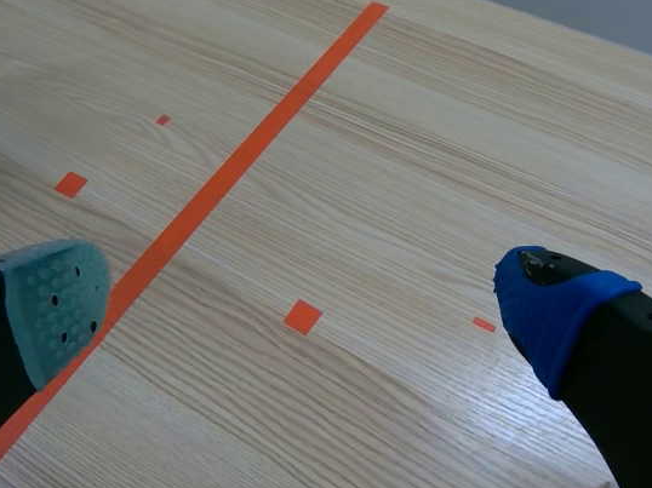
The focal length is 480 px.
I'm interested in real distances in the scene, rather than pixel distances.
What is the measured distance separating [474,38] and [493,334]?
29.8 centimetres

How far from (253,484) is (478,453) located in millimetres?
130

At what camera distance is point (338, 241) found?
1.126ft

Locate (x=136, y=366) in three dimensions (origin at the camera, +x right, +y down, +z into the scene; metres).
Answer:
(-0.120, 0.077, 0.303)

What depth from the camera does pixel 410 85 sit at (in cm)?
42.0

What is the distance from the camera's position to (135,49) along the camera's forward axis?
1.486 ft

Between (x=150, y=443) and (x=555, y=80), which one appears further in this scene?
(x=555, y=80)

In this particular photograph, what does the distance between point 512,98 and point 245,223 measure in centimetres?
25.6

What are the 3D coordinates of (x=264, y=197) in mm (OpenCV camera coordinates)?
(-46, -35, 364)

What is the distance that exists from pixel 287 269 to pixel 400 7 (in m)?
0.31

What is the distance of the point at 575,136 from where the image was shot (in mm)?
386

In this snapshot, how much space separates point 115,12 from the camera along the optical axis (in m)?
0.48

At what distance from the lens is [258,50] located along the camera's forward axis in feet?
1.47

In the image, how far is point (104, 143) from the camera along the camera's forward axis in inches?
15.55

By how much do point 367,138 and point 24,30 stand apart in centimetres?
35.8

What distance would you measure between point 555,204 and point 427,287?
0.13 meters

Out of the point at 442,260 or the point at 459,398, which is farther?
the point at 442,260

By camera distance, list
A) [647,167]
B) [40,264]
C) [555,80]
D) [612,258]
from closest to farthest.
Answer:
[40,264], [612,258], [647,167], [555,80]

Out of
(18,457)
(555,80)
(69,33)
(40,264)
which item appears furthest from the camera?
(69,33)

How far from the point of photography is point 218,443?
278 mm

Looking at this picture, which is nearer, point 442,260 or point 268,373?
point 268,373

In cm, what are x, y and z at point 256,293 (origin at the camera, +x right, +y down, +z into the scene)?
(-4.7, 3.4, 32.5)

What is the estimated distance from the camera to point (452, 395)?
0.29 metres
